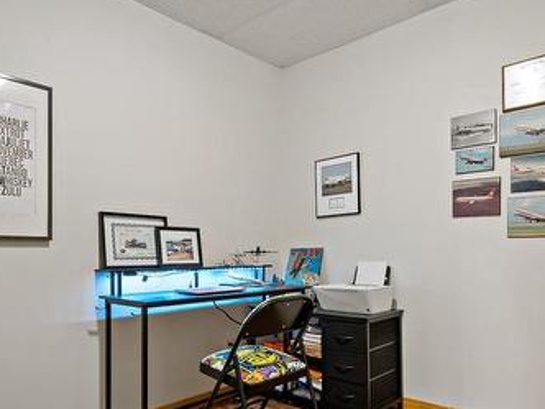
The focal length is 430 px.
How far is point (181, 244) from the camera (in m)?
2.85
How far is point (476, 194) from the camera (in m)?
2.60
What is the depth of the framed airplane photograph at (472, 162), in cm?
261.7
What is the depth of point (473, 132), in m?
2.62
